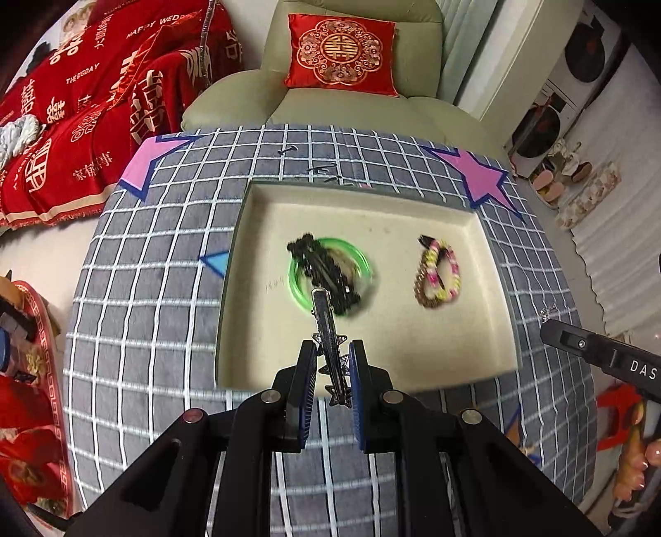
To grasp the black beaded hair clip, the gripper must open about 27 mm.
Measured end to end, the black beaded hair clip is approximately 81 mm.
